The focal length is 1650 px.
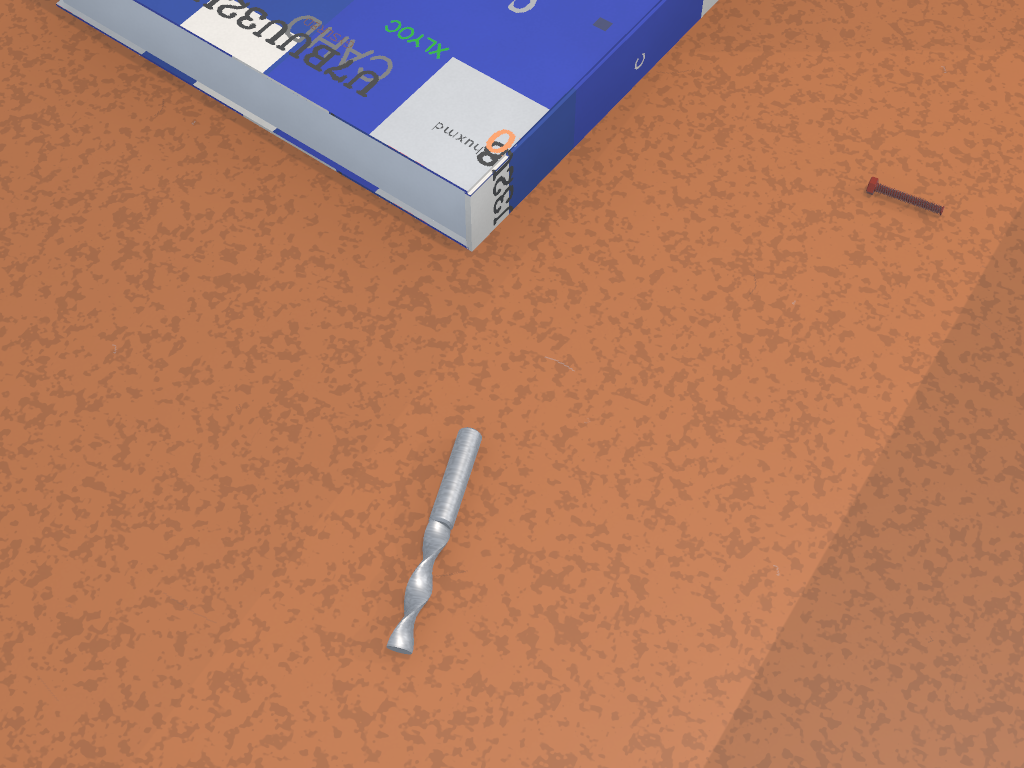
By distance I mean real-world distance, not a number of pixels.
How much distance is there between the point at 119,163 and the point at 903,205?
0.232 metres

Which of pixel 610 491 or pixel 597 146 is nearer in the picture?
pixel 610 491

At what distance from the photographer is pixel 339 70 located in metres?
0.477

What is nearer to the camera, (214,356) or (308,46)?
(214,356)

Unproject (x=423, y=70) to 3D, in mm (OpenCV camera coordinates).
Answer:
(-26, -91, 477)

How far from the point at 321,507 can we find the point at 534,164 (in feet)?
0.401

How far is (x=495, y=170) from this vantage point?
0.457m

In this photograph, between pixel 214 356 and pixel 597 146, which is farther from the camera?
pixel 597 146

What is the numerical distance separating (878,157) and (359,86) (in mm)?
156

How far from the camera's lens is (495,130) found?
0.464m

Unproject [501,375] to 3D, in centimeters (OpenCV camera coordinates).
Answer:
(-0.3, -0.2, 44.7)

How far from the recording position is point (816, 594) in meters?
0.410

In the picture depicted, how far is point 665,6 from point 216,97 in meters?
0.140

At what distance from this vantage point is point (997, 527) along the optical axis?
1.382 ft

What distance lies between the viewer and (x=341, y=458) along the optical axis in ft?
1.419

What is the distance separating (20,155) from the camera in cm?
49.2

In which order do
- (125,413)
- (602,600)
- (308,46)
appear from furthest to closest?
(308,46) → (125,413) → (602,600)

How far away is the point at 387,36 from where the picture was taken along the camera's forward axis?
48.5cm

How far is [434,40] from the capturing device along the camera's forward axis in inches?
19.05

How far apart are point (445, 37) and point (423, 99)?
1.01 inches

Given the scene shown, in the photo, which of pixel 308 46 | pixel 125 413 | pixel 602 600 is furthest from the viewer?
pixel 308 46

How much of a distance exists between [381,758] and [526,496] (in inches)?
3.11

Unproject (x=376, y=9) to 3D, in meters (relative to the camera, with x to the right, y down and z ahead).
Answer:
(-0.040, -0.112, 0.491)
